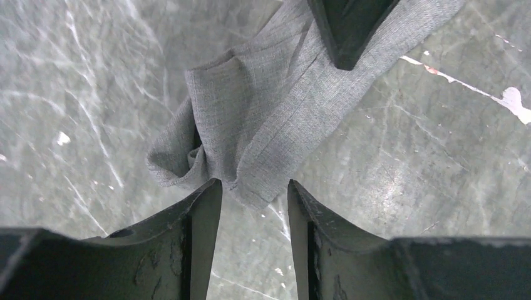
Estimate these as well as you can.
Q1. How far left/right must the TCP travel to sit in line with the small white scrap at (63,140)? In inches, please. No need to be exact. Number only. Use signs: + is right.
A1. -7

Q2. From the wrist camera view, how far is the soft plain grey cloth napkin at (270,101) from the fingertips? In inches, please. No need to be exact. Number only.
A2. 3

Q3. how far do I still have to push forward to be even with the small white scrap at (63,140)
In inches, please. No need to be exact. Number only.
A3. 3

